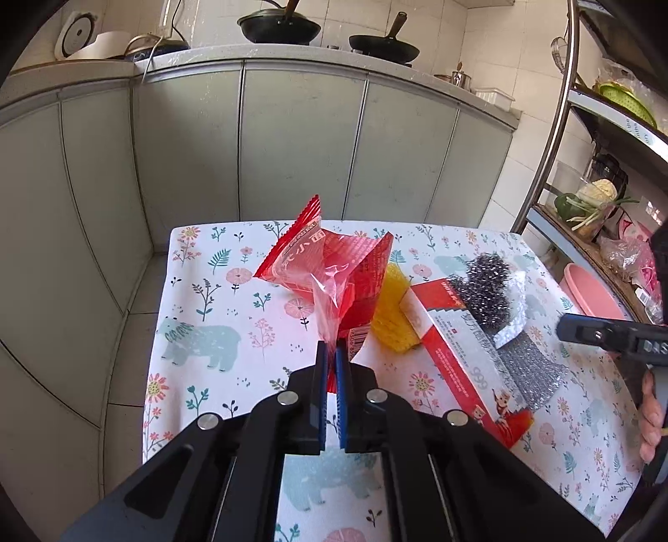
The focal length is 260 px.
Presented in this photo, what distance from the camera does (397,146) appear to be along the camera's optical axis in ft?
2.717

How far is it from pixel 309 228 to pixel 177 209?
87.8 centimetres

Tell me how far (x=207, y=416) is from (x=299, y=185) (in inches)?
34.80

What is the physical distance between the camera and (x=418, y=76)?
0.632 meters

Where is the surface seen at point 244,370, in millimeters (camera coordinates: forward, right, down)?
(150, -56, 55)

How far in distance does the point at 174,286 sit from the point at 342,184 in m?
0.816

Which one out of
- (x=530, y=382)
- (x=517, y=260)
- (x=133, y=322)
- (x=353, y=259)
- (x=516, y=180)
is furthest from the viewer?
(x=516, y=180)

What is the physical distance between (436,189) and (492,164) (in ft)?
1.117

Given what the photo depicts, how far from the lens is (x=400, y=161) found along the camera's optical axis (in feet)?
2.854

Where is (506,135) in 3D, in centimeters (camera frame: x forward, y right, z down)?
(83.9, 80.6, -68.2)

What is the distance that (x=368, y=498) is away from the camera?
101mm

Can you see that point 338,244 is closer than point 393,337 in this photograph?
Yes

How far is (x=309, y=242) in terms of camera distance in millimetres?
138

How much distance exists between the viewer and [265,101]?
0.626m

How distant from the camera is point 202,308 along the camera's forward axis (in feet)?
0.584

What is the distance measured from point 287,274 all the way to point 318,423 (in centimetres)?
8.8

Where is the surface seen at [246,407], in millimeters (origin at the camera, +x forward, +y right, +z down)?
(132, -50, 73)

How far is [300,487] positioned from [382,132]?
94.6 cm

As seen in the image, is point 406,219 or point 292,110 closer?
point 292,110

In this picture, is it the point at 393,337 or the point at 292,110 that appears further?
the point at 292,110

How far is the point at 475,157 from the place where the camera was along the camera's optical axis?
0.906 metres

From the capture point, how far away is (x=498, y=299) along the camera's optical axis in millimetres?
174

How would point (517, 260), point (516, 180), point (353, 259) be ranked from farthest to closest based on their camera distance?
point (516, 180) > point (517, 260) > point (353, 259)
